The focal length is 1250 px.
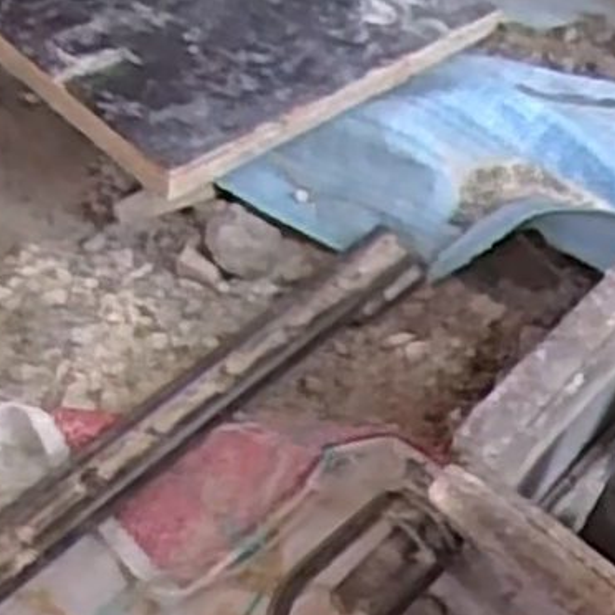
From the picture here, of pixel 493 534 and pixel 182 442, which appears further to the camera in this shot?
pixel 182 442

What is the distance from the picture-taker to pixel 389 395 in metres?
0.598

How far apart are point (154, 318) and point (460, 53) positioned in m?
0.234

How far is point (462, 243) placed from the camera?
0.622m

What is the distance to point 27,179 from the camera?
2.191 feet

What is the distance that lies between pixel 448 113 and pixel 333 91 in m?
0.066

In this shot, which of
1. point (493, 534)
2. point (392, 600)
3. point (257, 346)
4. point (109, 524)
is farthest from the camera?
point (257, 346)

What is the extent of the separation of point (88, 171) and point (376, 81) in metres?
0.158

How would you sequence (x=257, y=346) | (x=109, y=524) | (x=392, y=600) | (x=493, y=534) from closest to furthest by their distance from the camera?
(x=493, y=534)
(x=392, y=600)
(x=109, y=524)
(x=257, y=346)

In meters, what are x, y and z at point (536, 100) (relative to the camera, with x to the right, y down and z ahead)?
(0.126, -0.114, 0.684)

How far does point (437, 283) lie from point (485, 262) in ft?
0.094

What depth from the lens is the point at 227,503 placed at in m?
0.541

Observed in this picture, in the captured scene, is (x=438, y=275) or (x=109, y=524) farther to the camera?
(x=438, y=275)

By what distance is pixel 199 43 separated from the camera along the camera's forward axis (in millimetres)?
644

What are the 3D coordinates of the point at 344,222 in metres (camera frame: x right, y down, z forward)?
(0.019, -0.044, 0.645)

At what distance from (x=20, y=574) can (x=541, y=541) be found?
222mm

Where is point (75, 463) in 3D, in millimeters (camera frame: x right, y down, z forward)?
(-98, 66, 537)

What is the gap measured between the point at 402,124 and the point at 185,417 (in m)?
0.201

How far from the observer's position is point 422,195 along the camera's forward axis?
0.652 m

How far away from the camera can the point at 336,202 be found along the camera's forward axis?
65.2 cm

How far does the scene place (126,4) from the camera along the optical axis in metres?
0.653

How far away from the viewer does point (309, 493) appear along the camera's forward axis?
547 millimetres

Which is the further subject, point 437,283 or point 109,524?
point 437,283
